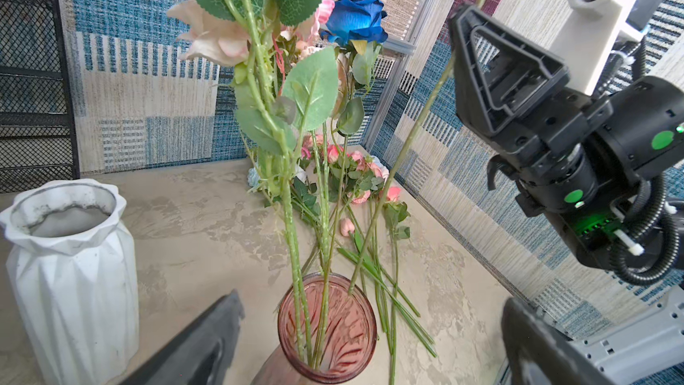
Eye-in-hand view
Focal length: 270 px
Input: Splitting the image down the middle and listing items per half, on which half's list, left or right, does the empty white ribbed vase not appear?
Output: right
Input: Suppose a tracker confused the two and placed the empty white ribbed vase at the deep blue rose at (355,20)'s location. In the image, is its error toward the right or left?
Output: right
